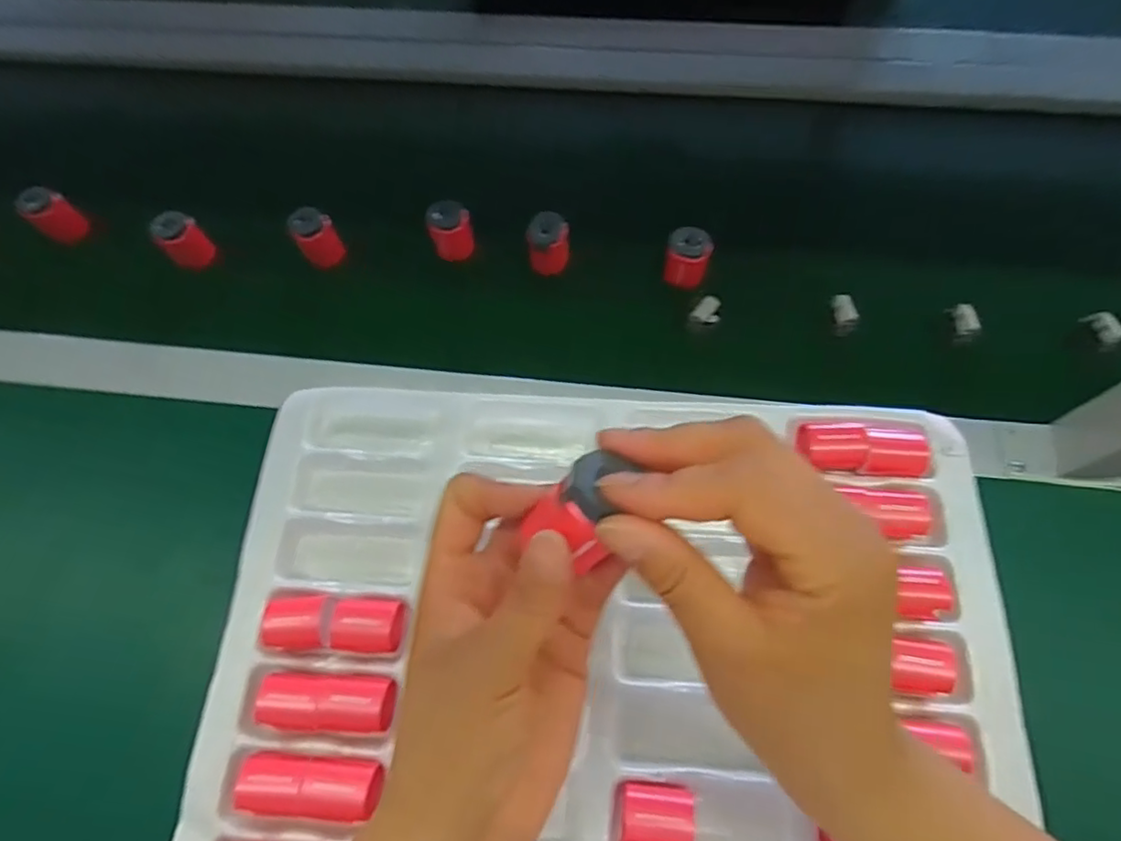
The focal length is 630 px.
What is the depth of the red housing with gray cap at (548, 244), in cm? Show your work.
Endpoints: (547, 211), (547, 276)
Physical span ≈ 5.0 cm
Span in the image = 276 - 211 = 65 px
Depth = focal length * physical span / span in the image = 630 * 5.0 / 65 = 48.5 cm
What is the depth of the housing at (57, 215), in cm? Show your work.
Endpoints: (22, 191), (84, 239)
Physical span ≈ 6.5 cm
Span in the image = sqrt((84 - 22)^2 + (239 - 191)^2) = 78 px
Depth = focal length * physical span / span in the image = 630 * 6.5 / 78 = 52.5 cm
